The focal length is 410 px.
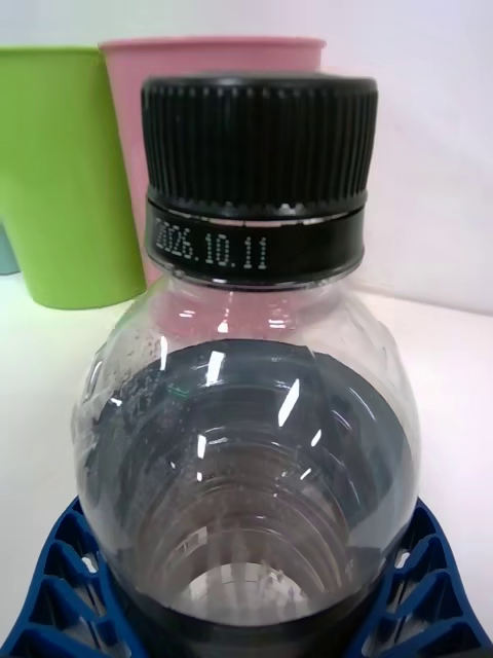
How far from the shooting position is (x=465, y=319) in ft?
1.30

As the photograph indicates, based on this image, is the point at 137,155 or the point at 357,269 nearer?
the point at 137,155

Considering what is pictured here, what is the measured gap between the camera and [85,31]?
0.43 metres

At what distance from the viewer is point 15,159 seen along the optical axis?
331 millimetres

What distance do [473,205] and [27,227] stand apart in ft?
1.33

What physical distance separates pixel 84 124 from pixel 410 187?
0.953ft

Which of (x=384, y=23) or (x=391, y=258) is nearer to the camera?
(x=384, y=23)

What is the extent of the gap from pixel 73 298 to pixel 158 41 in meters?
0.25

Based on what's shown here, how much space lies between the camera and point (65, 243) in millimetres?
373

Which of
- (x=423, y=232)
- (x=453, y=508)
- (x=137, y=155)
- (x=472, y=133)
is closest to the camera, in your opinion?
(x=453, y=508)

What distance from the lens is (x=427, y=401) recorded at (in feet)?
0.97

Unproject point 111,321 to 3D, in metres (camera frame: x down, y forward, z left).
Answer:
(-0.011, 0.400, 0.129)

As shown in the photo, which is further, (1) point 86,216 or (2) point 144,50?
(1) point 86,216

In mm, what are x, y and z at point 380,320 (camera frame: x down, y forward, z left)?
(-12, 395, -135)

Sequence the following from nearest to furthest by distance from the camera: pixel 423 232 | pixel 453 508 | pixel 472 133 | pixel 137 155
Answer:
pixel 453 508
pixel 137 155
pixel 472 133
pixel 423 232

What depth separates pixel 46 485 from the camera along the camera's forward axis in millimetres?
239

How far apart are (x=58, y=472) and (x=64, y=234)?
0.718ft

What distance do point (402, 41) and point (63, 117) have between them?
27.9cm

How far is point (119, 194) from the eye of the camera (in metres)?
0.37

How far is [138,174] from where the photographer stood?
298 mm

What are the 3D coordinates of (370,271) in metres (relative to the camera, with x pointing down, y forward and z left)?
(-0.064, 0.430, -0.136)

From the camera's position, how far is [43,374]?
329 millimetres

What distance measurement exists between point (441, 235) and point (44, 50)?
1.194 ft
